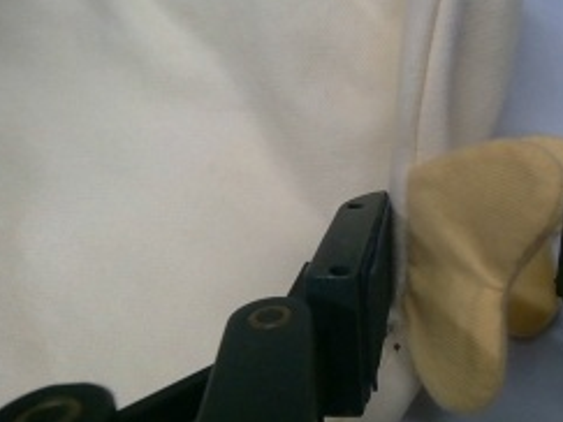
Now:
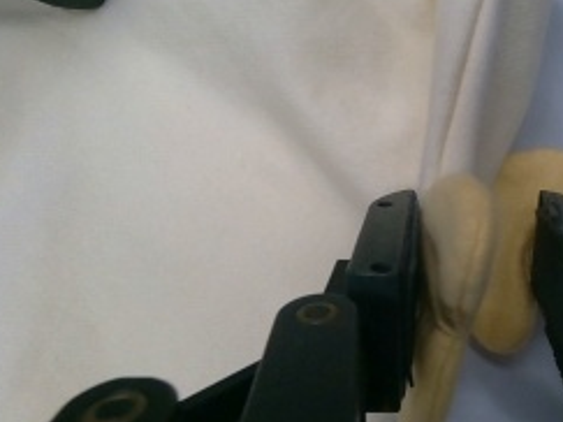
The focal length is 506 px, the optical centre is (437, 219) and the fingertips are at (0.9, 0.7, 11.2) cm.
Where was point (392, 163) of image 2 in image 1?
[368, 158]
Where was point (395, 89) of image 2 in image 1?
[375, 78]
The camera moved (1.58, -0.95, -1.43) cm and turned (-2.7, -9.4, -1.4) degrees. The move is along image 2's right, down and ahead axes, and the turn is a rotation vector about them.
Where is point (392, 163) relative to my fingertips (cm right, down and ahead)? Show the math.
Same point in image 1: (368, 158)
Lens distortion: small
Corrected for the turn = (368, 158) rotated by (2.7, 9.4, 1.4) degrees = (453, 134)
Parallax in x = 453 - 392 = 61 px
Pixels from centre = 453 - 437 = 16 px
Depth = (focal length · move right - pixels from centre · move ahead) / parallax = (506 · 1.58 - 16 · (-1.43)) / 61 = (799.48 - (-22.88)) / 61 = 822.36 / 61 = 13.5 cm
Right of the camera = (x - centre x) · depth / focal length = (392 - 437) · 13.5 / 506 = -1.2 cm
Down from the camera = (y - centre y) · depth / focal length = (163 - 219) · 13.5 / 506 = -1.5 cm
Offset = (right, down, depth) - fingertips = (-1.2, -1.5, 13.5) - (0.9, 0.7, 11.2) = (-2.1, -2.2, 2.3) cm
Between the fingers? no
